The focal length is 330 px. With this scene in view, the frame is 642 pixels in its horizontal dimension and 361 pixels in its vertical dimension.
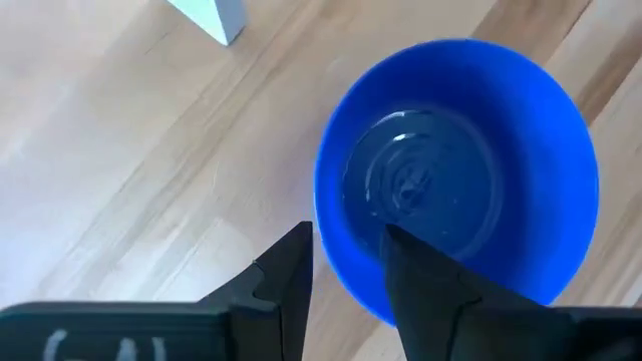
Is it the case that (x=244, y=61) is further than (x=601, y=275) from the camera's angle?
No

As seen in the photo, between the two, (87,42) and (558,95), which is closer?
(558,95)

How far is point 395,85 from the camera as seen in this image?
15.0 cm

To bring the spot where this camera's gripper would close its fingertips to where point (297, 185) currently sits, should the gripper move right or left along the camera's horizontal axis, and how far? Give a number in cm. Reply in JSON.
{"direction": "left", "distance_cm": 2.4}

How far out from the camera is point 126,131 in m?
0.161

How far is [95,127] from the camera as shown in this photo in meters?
0.160

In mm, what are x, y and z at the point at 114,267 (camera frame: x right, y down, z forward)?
(-105, 42, 161)

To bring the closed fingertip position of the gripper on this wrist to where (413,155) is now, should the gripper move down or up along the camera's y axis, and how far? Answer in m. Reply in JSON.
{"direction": "up", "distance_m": 0.034}

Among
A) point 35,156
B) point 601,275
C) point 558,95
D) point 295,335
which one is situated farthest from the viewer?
point 601,275

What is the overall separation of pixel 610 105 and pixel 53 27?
1.005 ft

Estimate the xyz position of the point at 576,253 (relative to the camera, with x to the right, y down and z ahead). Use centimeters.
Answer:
(10.7, 3.0, 13.6)

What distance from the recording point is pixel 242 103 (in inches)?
6.61

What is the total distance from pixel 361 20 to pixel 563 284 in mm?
157

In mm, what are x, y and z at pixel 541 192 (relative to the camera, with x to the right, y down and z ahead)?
(106, 4, 156)

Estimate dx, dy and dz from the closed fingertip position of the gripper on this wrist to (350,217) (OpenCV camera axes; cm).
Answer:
(0.4, -0.1, 6.2)

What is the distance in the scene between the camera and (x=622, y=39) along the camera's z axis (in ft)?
0.629

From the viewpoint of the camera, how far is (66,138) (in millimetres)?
158

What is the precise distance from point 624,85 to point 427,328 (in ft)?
0.715

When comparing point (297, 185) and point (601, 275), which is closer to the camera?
point (297, 185)

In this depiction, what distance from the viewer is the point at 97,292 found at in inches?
6.32

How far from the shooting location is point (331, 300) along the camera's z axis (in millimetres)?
174

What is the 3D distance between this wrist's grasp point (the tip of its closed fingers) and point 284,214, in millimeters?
69

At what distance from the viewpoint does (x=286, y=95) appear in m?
0.170

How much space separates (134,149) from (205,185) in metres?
0.039

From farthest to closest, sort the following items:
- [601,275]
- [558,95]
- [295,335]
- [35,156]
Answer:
[601,275] → [35,156] → [558,95] → [295,335]

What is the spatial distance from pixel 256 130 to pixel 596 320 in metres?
0.154

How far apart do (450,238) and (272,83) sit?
12.6 cm
